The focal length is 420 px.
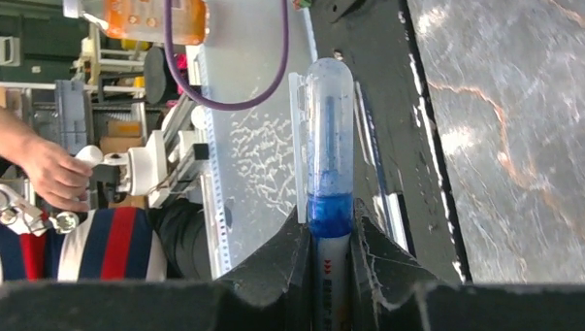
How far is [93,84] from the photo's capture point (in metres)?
3.75

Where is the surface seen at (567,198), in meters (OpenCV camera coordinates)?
(0.136, 0.017, 0.194)

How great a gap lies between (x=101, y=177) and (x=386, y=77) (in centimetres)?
80.6

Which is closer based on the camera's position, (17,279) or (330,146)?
(330,146)

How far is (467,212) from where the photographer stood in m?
0.25

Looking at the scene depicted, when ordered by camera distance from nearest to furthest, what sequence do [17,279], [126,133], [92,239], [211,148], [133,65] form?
[211,148], [17,279], [92,239], [126,133], [133,65]

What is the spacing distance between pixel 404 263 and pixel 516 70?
17.7 cm

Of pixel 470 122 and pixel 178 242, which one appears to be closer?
pixel 470 122

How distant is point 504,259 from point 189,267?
76.3 centimetres

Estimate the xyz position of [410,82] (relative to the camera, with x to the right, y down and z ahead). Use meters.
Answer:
(0.084, -0.059, 0.289)

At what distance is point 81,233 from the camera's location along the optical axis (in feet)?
3.25

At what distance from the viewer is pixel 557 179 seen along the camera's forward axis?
7.80 inches

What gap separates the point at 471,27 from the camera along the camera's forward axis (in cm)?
24.0

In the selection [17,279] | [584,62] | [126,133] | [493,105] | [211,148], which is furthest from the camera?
[126,133]

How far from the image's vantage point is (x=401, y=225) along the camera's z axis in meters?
0.31

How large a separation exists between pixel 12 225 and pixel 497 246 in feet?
2.54

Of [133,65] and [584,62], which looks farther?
[133,65]

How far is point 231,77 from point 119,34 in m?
0.19

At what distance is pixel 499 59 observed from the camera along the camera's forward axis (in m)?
0.22

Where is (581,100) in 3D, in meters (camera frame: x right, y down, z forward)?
(0.138, -0.031, 0.185)

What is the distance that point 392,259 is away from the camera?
0.291 feet

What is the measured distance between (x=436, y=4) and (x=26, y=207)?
72.9 centimetres

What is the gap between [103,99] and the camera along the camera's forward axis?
3.69 meters
